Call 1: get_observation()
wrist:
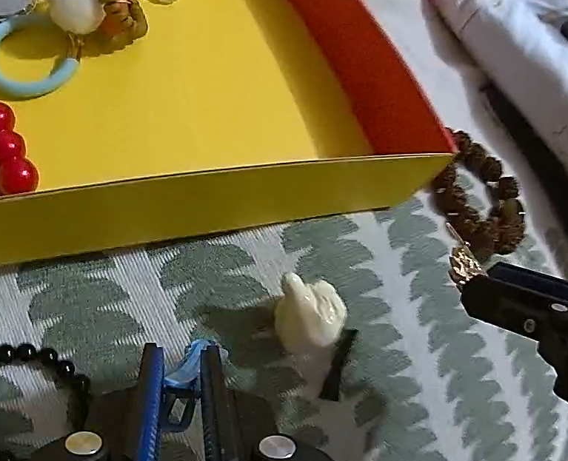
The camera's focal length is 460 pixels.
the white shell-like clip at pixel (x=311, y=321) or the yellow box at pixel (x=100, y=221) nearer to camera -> The yellow box
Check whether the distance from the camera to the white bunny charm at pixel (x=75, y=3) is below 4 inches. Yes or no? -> No
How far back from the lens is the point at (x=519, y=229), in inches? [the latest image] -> 11.7 inches
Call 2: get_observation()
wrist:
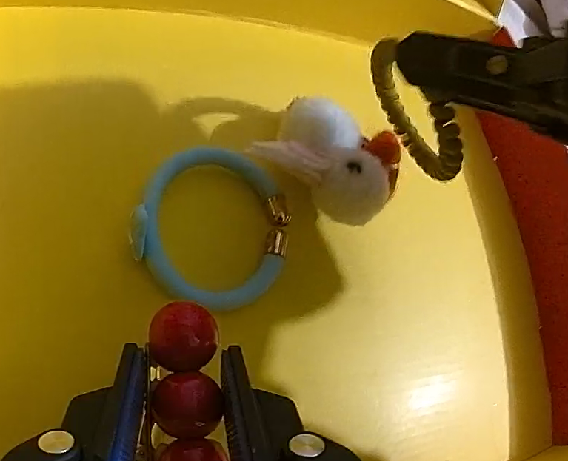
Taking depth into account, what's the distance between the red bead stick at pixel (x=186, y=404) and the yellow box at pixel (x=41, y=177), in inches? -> 4.3 inches
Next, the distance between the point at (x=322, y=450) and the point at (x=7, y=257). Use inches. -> 5.0 inches
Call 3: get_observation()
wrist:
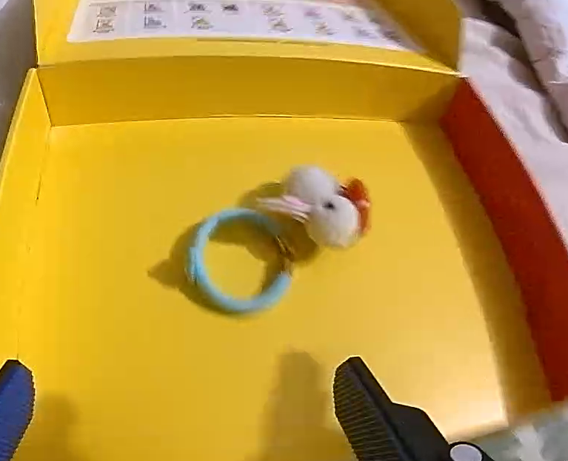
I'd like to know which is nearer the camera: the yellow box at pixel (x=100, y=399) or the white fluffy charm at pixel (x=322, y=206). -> The yellow box
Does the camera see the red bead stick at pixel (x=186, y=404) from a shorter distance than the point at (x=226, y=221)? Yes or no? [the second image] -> Yes
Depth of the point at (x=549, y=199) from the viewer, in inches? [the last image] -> 14.2 inches
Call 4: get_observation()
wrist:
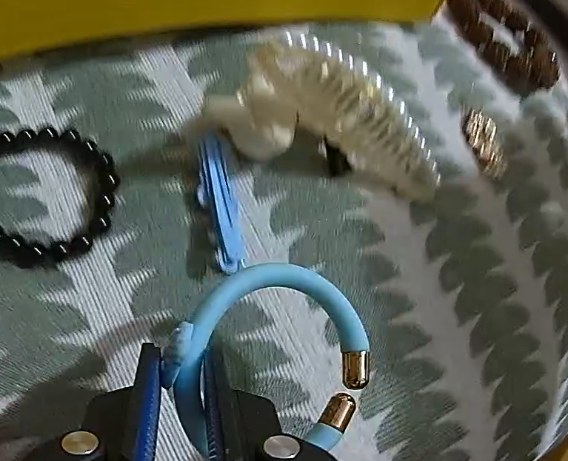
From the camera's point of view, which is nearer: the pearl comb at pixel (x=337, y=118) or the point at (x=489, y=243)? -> The pearl comb at pixel (x=337, y=118)
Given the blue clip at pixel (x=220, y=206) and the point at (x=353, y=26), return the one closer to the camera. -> The blue clip at pixel (x=220, y=206)
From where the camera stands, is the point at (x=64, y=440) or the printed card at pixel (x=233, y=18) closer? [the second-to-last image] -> The point at (x=64, y=440)
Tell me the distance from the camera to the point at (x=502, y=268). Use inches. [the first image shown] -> 7.9 inches
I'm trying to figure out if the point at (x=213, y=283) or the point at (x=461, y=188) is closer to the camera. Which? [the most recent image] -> The point at (x=213, y=283)
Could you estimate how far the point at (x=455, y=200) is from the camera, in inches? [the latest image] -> 8.5 inches
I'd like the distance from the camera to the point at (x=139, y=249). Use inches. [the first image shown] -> 8.2 inches
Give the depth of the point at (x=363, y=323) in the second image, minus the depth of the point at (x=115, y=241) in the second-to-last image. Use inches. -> -2.6 inches
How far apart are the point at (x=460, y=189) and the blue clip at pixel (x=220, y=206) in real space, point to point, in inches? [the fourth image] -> 4.9 inches
